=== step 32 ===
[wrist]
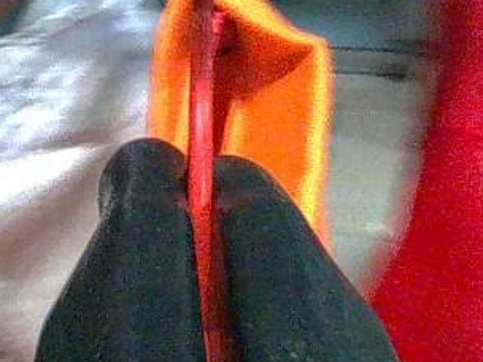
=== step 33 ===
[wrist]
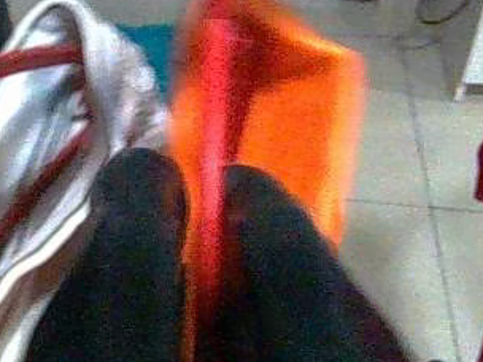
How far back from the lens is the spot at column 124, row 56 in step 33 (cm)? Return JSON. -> {"result_cm": 23}
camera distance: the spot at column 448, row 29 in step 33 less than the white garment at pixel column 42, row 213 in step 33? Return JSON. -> {"result": false}
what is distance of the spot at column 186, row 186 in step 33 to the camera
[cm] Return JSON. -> {"result_cm": 9}
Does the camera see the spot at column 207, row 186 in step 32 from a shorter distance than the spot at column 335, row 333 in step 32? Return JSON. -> {"result": false}
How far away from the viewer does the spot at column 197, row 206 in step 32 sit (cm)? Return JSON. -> {"result_cm": 8}
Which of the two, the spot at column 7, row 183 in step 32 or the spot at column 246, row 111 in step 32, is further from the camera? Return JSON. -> {"result": "spot at column 7, row 183 in step 32"}
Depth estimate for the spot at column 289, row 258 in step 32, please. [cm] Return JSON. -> {"result_cm": 7}
